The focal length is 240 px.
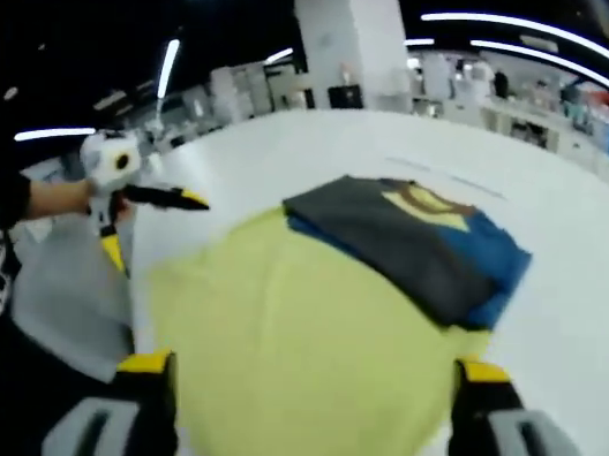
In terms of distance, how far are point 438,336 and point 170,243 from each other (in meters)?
0.417

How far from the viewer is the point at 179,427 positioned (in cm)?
12.8

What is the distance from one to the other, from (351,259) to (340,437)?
182 millimetres

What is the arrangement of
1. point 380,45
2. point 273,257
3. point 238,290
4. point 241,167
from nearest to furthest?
1. point 238,290
2. point 273,257
3. point 241,167
4. point 380,45

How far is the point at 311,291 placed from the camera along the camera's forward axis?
234 millimetres

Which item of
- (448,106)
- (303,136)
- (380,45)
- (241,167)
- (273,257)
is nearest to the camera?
(273,257)

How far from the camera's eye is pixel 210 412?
0.141 meters

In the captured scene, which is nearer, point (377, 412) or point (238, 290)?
point (377, 412)

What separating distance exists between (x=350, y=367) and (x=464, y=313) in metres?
0.109

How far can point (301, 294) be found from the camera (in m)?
0.235

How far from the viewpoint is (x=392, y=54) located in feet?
8.535

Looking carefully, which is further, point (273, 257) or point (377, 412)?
point (273, 257)

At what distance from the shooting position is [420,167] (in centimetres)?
44.7

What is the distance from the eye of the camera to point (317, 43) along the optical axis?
2.705 metres

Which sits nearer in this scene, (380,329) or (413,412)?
(413,412)

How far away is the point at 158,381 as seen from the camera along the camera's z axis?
66 millimetres

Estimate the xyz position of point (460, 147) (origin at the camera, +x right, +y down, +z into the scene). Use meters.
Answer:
(0.415, -0.224, 0.528)

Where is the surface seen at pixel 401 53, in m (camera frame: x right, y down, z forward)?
(1.395, -2.615, 2.676)

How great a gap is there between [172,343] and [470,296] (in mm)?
297

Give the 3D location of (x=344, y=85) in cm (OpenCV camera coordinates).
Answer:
(46.4, -173.1, 253.9)

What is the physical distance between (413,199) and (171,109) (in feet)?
19.985

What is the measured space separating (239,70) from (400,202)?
6.388 metres

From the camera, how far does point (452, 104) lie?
71.83 inches
